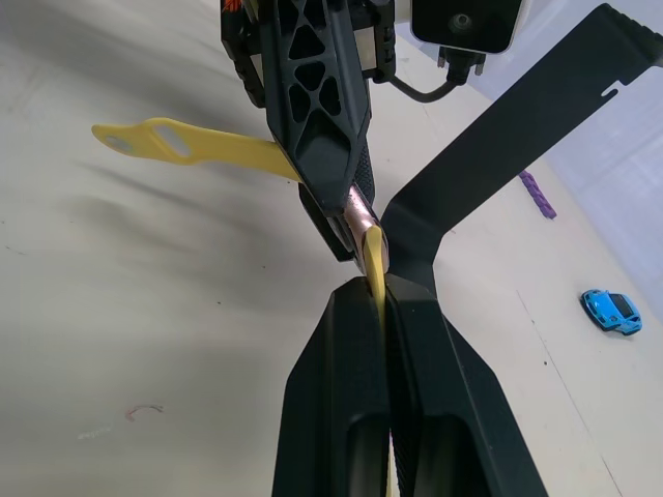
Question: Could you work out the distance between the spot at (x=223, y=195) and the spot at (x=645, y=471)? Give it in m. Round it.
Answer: Estimated: 0.36 m.

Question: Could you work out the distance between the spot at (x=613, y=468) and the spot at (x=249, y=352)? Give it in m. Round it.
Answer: Estimated: 0.28 m.

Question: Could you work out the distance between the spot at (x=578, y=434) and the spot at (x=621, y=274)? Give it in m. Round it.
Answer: Estimated: 0.45 m.

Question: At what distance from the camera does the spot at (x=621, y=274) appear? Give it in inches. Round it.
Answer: Maybe 25 in.

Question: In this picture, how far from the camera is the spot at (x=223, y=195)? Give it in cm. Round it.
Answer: About 21 cm.

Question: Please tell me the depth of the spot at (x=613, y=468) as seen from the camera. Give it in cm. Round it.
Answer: Roughly 28 cm.

